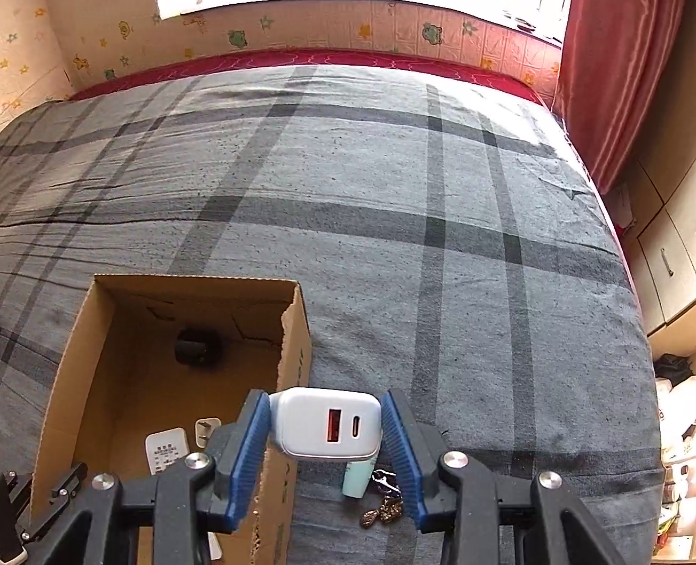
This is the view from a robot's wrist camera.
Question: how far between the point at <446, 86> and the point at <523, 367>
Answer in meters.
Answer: 0.669

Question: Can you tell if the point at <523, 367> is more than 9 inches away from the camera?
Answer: yes

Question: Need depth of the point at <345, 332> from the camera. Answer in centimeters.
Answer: 34.4

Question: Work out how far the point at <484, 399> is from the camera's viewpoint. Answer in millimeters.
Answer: 303

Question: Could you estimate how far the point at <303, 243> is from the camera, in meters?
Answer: 0.412

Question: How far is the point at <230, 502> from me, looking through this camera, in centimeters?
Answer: 6.0

